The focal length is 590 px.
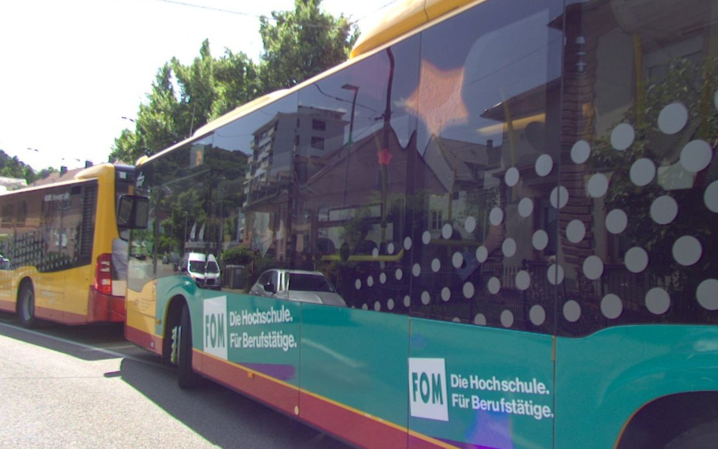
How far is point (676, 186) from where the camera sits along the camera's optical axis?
79.9 inches

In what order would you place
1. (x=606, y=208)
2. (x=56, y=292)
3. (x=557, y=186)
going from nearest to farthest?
(x=606, y=208) < (x=557, y=186) < (x=56, y=292)

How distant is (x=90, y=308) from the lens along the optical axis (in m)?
9.97

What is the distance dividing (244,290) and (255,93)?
68.5 inches

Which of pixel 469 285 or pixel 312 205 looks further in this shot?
pixel 312 205

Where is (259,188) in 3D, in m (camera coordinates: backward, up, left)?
(-9.77, 0.56, 1.62)

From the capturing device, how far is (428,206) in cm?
321

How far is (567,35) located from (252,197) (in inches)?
305

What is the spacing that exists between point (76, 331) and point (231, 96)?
6.01 meters

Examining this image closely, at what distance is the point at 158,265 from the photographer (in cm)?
739

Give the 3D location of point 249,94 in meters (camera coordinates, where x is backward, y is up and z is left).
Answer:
(-5.40, 1.14, 0.98)

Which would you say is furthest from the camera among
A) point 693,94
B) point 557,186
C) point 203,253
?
point 203,253

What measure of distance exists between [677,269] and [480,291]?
12.4 ft

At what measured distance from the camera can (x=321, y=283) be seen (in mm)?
4033

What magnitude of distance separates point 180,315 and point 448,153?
3517mm

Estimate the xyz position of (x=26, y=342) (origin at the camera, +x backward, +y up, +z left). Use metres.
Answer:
(-8.93, -1.69, 4.88)

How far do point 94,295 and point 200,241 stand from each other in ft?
13.4

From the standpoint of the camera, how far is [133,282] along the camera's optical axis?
840 centimetres

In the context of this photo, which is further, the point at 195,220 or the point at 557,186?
the point at 195,220

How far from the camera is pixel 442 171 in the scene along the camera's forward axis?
5.94 metres

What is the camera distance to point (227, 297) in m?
5.52

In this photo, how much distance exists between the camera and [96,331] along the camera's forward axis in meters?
10.4
